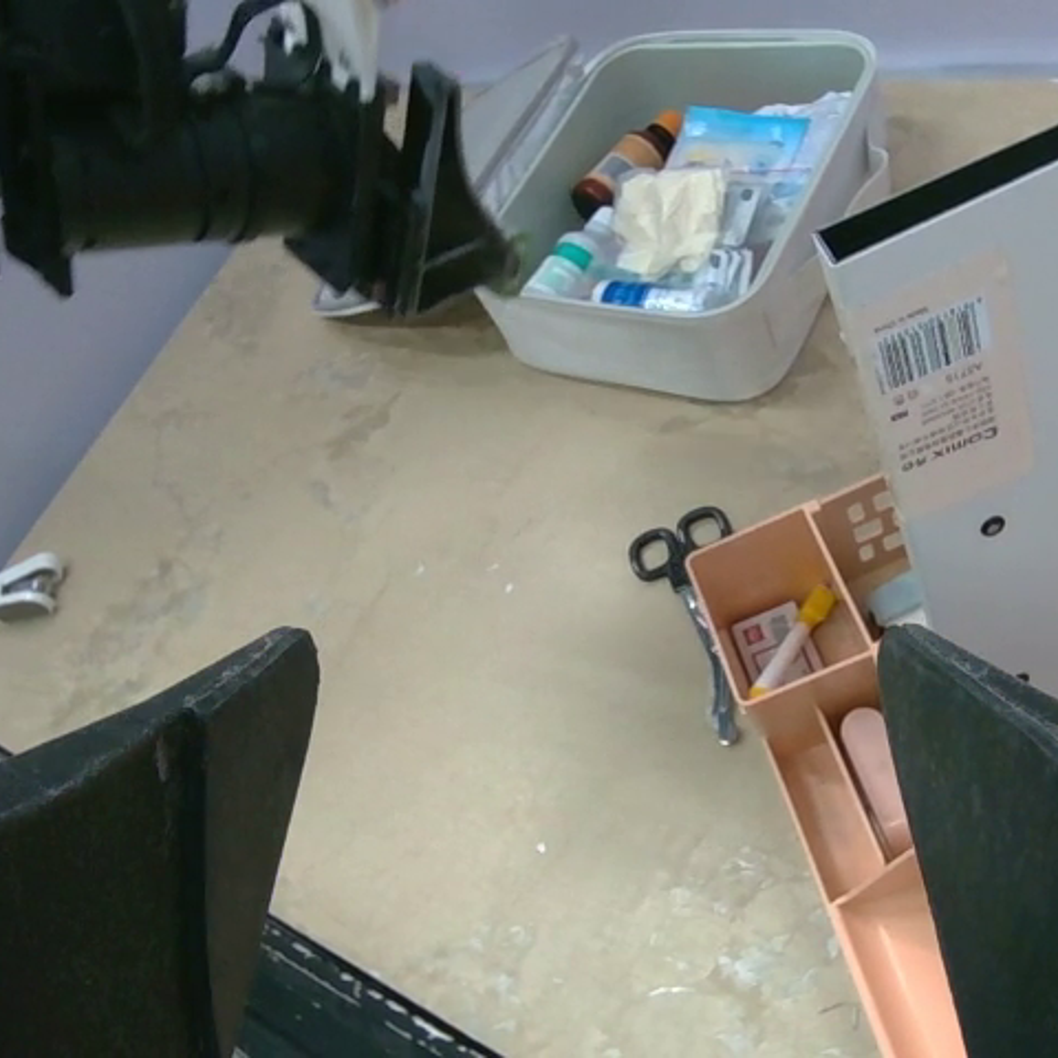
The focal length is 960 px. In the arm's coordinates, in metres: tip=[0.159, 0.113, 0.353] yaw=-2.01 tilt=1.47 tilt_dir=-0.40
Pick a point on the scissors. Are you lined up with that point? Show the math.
Scissors: pixel (662, 545)
Where the gripper would land if lowered vertically: (871, 960)
Gap right in the image ≈ -0.093 m
Gap up in the image ≈ 0.243 m
Image right, in the arm's axes = (cos(yaw), sin(yaw)) = (cos(-2.01), sin(-2.01)) = (-0.425, -0.905)
Image up, in the arm's axes = (-sin(yaw), cos(yaw)) = (0.905, -0.425)
Move = gap right × image right + gap up × image up = -0.093 × (-0.425, -0.905) + 0.243 × (0.905, -0.425) = (0.259, -0.019) m
Target = tip + move = (0.159, 0.113) + (0.259, -0.019) = (0.418, 0.094) m
Length of the move = √(0.259² + (-0.019)²) = 0.260 m
Lined up (within 0.02 m)? 0.260 ≥ 0.02, so no
